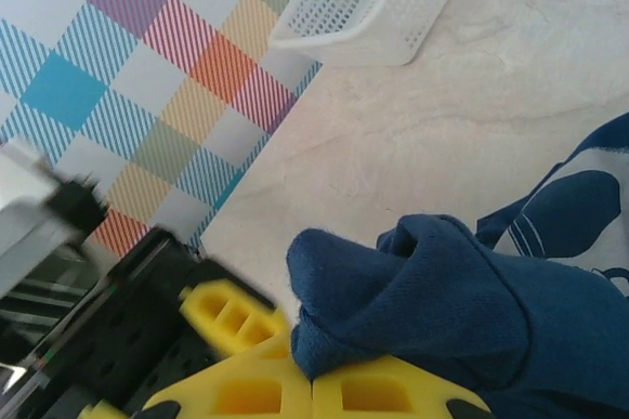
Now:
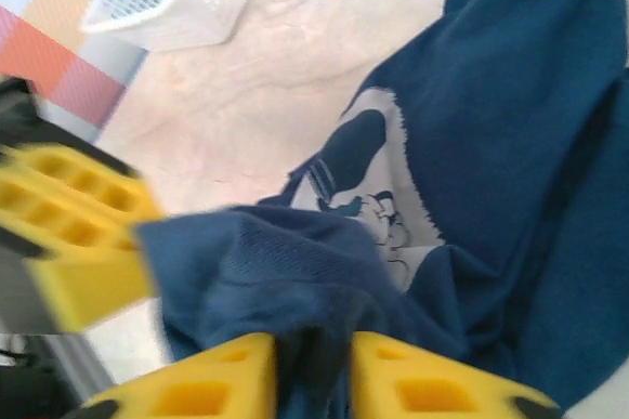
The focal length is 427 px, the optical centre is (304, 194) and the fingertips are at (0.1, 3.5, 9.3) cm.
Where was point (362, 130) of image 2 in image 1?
[585, 192]
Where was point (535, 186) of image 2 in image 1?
out of view
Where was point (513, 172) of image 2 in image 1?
out of view
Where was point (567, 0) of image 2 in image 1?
out of view
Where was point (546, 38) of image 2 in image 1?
out of view
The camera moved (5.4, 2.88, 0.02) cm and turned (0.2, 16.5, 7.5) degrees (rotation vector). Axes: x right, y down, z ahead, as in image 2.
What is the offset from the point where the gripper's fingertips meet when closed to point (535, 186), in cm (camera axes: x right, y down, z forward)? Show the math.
Match in image 1: out of view, so can't triangulate
Depth by eye ~ 23.4 cm
Right of the camera = (x - centre x) * depth / focal length = (535 - 304) * 23.4 / 427 = 12.7 cm
Down from the camera = (y - centre y) * depth / focal length = (186 - 194) * 23.4 / 427 = -0.4 cm
Offset = (right, down, depth) - fingertips = (12.7, -0.4, 23.4) - (0.1, 3.5, 9.3) = (12.6, -3.9, 14.1) cm
Between the fingers? no
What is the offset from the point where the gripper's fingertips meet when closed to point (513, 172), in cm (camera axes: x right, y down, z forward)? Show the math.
Match in image 1: out of view, so can't triangulate
Depth by eye ~ 24.3 cm
Right of the camera = (x - centre x) * depth / focal length = (513 - 304) * 24.3 / 427 = 11.9 cm
Down from the camera = (y - centre y) * depth / focal length = (172 - 194) * 24.3 / 427 = -1.3 cm
Offset = (right, down, depth) - fingertips = (11.9, -1.3, 24.3) - (0.1, 3.5, 9.3) = (11.8, -4.8, 15.0) cm
Between the fingers? no
